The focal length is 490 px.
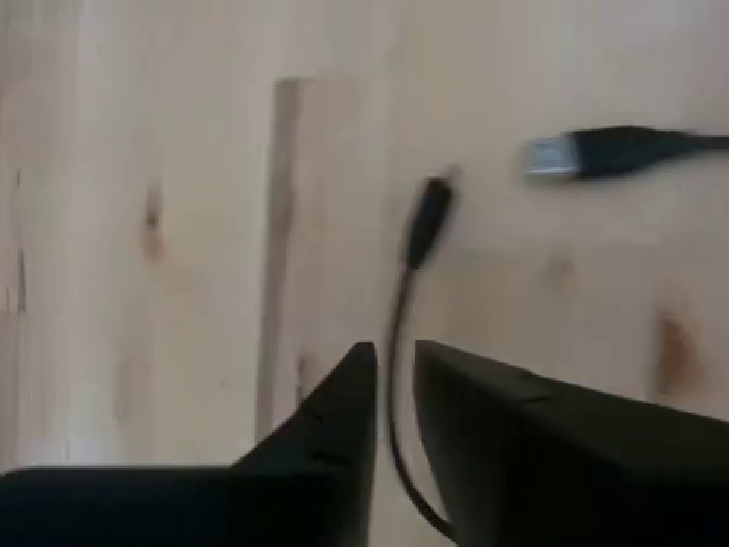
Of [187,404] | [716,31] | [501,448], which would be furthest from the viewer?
[187,404]

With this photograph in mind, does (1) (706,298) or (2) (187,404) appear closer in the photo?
(1) (706,298)

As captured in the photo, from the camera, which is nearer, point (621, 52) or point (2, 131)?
point (621, 52)

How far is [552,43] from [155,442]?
20.4 centimetres

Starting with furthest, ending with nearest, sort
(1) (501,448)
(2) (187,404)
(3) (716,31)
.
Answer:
(2) (187,404)
(3) (716,31)
(1) (501,448)

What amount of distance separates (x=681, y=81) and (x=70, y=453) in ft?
0.867

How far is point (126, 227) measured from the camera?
0.194 m

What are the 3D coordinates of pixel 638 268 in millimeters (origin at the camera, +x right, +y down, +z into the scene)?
(82, -2, 150)

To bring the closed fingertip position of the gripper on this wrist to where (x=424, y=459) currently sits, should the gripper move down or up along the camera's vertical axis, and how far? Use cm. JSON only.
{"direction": "down", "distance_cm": 4.4}

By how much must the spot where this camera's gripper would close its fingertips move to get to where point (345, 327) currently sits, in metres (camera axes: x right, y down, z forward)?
(-0.013, 0.000, 0.064)

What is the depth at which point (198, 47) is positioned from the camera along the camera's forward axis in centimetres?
18.3

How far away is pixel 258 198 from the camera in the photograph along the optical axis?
180mm

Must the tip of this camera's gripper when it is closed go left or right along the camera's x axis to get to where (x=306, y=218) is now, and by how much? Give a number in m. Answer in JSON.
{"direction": "left", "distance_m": 0.027}

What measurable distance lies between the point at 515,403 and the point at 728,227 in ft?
0.372

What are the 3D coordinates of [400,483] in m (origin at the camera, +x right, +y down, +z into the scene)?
(0.012, 0.073, 0.171)

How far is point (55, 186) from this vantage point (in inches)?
7.96

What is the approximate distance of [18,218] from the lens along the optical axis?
0.682 ft

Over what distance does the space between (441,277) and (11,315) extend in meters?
0.190

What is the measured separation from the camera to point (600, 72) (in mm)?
151

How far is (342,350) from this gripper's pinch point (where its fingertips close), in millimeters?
67

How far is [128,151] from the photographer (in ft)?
0.632

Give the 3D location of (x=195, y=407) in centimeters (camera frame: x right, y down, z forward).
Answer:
(-6.7, 5.3, 19.0)

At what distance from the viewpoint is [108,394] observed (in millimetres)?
200

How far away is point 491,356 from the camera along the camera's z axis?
162 millimetres

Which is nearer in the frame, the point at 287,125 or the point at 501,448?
the point at 501,448

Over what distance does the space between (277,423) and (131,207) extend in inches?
4.06

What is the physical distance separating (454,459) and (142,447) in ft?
0.539
